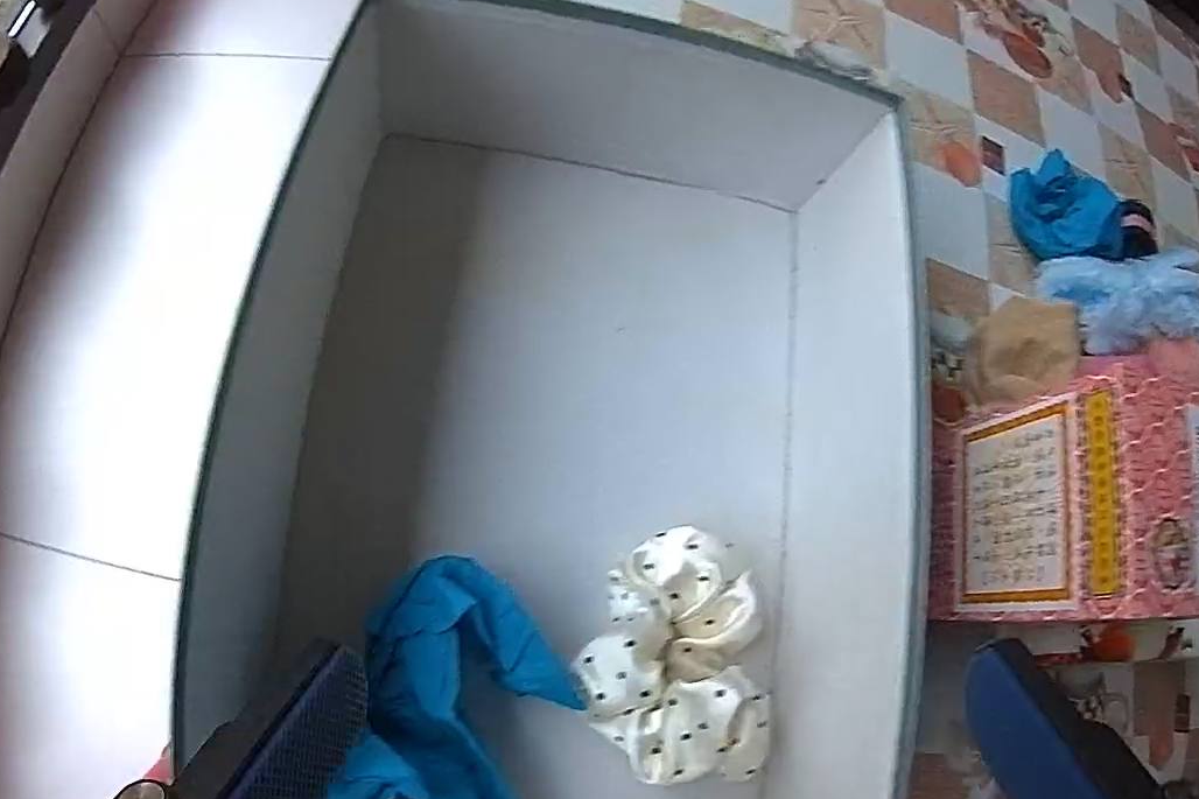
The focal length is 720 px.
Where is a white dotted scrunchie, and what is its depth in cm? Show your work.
Pixel: (666, 695)
Endpoints: (571, 667), (740, 650)
Apparent span = √((740 - 571)² + (667 - 650)²) = 170 px
True span ≈ 6.0 cm
Depth = focal length · true span / apparent span = 720 · 6.0 / 170 = 25.4 cm
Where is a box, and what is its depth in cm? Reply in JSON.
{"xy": [1087, 500], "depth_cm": 19.0}
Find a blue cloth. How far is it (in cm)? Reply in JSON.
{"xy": [1061, 205], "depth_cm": 35.3}
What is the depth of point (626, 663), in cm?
23.3
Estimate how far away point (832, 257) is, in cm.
28.0
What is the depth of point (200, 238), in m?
0.753
